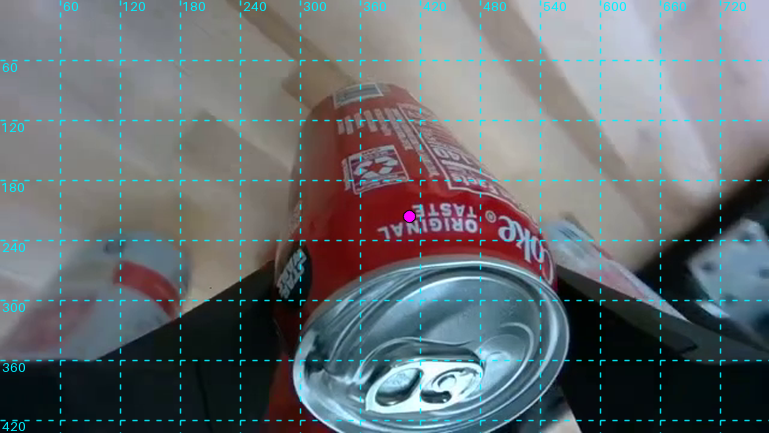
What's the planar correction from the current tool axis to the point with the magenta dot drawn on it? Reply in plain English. Move 6 millimeters to the left and 31 millimeters up to align with the point with the magenta dot drawn on it.
